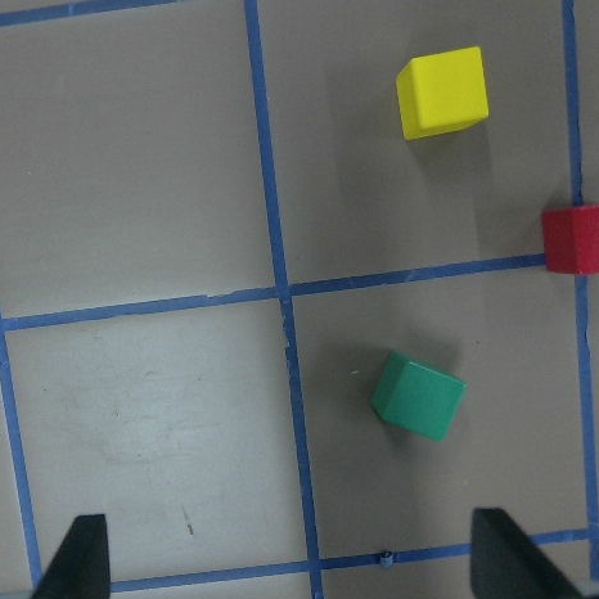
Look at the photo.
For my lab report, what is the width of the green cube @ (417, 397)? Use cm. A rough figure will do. roughly 6 centimeters
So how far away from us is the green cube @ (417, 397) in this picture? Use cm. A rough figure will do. roughly 45 centimeters
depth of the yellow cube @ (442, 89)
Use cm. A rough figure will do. roughly 42 centimeters
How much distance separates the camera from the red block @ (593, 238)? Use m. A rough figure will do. roughly 0.43 meters
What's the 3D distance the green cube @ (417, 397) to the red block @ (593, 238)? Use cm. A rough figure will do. roughly 17 centimeters
